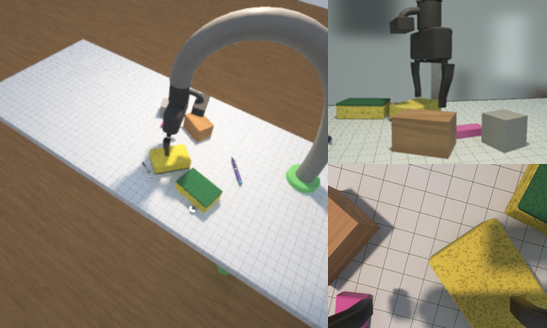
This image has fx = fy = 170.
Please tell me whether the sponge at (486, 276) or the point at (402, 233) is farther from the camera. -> the point at (402, 233)
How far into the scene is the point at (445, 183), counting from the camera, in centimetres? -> about 17.5 centimeters
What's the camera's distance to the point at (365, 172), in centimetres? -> about 17.4 centimeters
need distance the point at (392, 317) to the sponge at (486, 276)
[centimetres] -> about 11.0 centimeters
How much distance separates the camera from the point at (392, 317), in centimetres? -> about 18.2 centimeters
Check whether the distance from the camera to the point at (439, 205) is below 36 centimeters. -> yes
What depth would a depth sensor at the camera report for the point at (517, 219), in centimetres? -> about 17.3 centimeters
